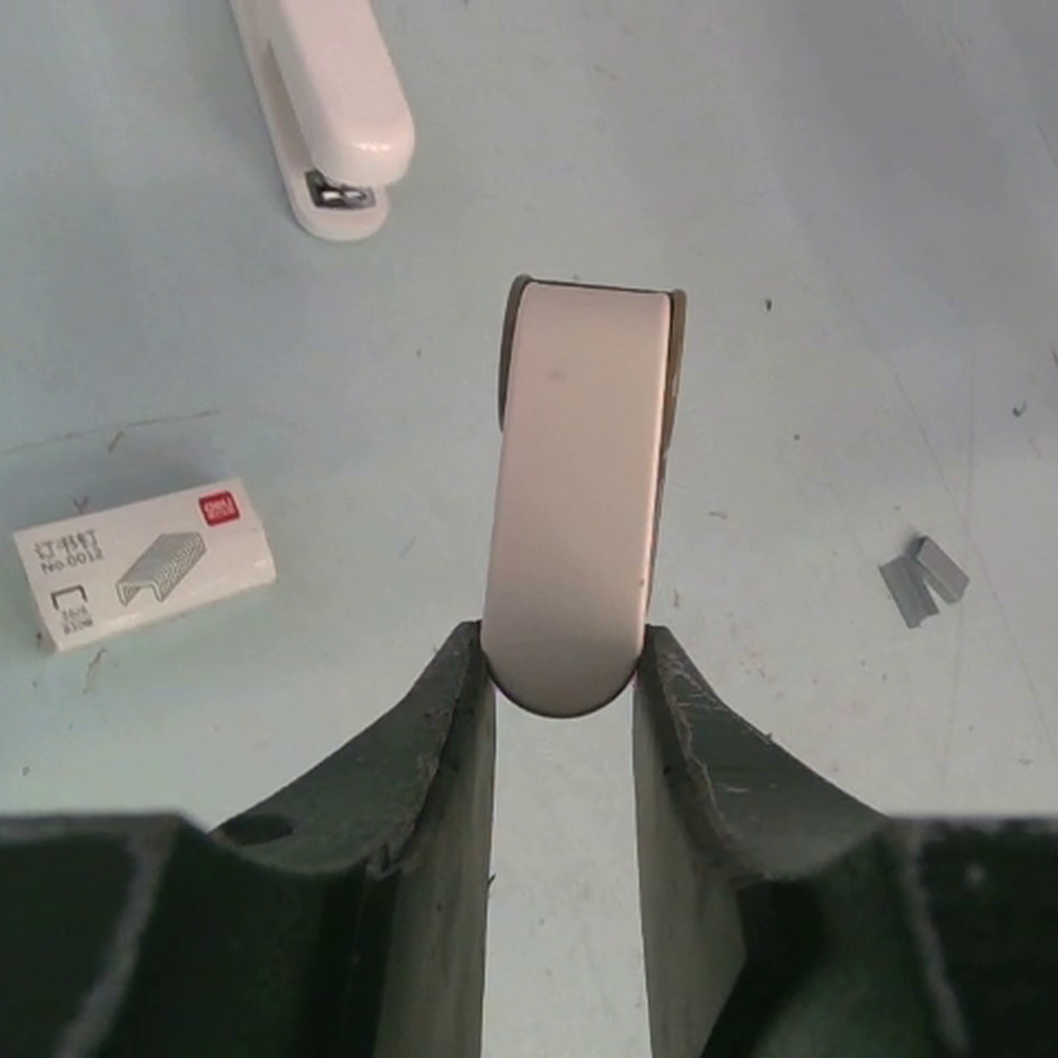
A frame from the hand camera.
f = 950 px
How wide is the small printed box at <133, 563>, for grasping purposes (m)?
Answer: Something like 0.028 meters.
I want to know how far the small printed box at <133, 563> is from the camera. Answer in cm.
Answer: Around 22.6 centimeters.
